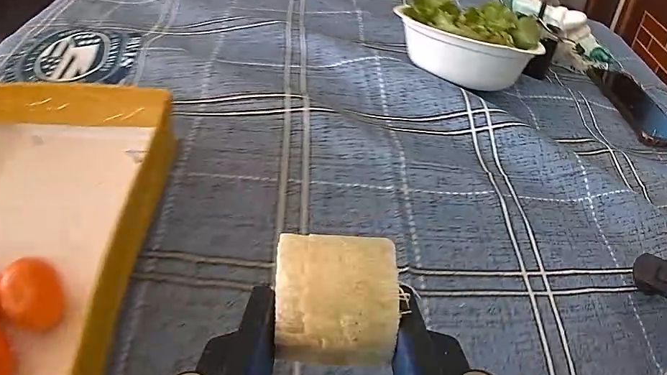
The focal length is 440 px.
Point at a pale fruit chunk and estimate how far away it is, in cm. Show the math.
Location: (336, 284)
Edge pixels: (335, 364), (338, 236)
Apparent size = √((338 − 335)² + (364 − 236)²) = 128 px
Physical size ≈ 3.2 cm
Distance from the camera = focal length × physical size / apparent size = 440 × 3.2 / 128 = 11.0 cm
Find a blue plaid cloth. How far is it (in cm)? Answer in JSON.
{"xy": [520, 203], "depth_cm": 30.5}
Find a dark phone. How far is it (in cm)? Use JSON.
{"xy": [640, 110], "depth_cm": 41.8}
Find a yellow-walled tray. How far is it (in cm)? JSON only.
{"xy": [1, 174], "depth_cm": 25.6}
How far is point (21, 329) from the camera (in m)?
0.18
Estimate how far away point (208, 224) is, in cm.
25.9
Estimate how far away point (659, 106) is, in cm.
44.1
